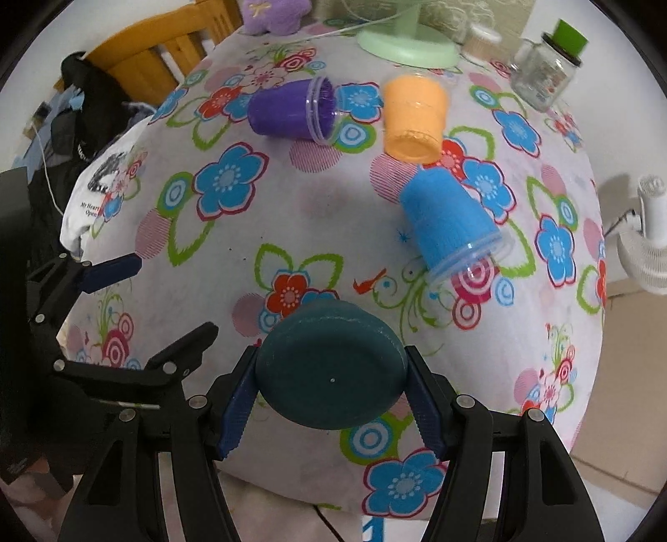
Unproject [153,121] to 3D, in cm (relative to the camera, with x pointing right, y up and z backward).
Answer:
(-28.0, 25.7, -26.7)

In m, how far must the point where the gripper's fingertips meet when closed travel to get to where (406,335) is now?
0.096

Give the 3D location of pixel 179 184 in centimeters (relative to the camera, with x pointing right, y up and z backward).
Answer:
(-17.5, 11.6, -24.0)

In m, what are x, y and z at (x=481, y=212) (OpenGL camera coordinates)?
(0.105, 0.051, -0.153)

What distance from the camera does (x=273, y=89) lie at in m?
0.189

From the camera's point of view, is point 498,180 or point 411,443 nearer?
point 411,443

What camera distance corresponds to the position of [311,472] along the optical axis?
0.187 meters

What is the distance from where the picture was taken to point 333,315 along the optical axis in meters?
0.099

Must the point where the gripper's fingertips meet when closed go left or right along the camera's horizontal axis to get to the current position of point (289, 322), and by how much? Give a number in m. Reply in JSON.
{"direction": "left", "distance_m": 0.018}

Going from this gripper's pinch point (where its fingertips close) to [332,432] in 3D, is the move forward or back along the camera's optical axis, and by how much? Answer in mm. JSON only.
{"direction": "forward", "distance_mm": 63}

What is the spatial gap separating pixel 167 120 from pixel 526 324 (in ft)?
1.717

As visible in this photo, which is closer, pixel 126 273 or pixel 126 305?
pixel 126 273

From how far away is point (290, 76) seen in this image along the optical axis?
261 mm

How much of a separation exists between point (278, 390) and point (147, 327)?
209mm

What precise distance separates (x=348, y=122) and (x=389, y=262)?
16.5 cm

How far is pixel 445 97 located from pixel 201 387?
1.179 feet

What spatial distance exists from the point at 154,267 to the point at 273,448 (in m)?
0.216

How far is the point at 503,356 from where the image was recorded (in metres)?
0.194

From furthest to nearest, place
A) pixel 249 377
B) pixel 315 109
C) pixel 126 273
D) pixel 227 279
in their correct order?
pixel 227 279
pixel 315 109
pixel 126 273
pixel 249 377

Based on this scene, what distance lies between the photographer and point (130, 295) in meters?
0.222

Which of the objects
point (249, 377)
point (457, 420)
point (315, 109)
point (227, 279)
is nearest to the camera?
point (457, 420)

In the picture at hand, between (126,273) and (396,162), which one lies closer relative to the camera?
(126,273)

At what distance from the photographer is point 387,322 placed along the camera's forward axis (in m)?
0.206

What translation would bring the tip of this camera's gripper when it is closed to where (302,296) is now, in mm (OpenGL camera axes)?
(-26, 27, -84)

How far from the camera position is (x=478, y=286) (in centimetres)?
20.6

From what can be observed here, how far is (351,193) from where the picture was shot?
22.6cm

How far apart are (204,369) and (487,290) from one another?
0.886 feet
